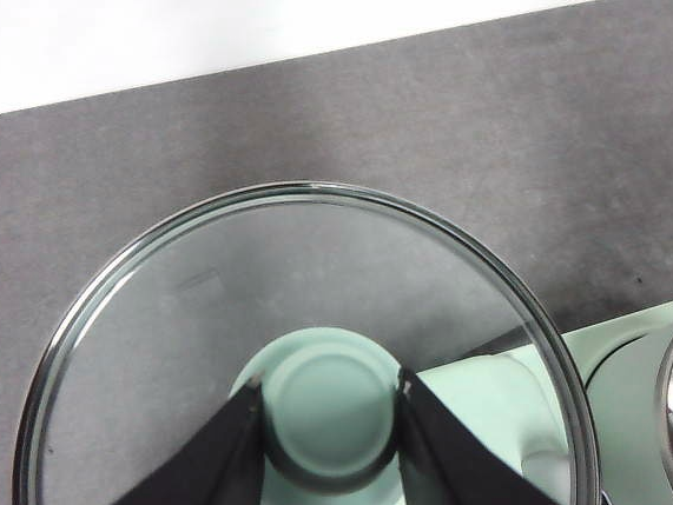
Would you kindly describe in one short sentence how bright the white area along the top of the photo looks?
The white area at the top looks very bright, with almost no detail visible.

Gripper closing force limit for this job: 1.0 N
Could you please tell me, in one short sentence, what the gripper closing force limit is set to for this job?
The gripper closing force limit is set to 1.0 N.

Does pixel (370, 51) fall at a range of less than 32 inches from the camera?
Yes

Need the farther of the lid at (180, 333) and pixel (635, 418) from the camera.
The lid at (180, 333)

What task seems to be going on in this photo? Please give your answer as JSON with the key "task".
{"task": "gripping a glass lid by its knob to move or place it"}

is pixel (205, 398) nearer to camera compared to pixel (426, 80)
Yes

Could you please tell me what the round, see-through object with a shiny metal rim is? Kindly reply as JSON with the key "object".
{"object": "glass lid"}

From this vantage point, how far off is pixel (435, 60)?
20.2 inches

